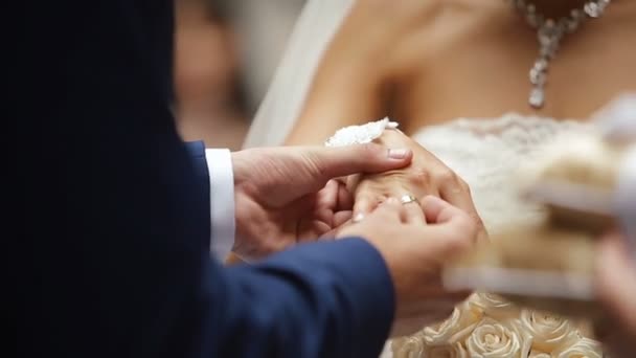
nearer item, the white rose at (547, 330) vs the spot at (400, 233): spot at (400, 233)
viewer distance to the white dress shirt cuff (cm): 86
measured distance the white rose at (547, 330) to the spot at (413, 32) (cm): 41
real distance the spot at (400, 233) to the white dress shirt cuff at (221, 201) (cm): 17
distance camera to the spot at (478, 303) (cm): 88
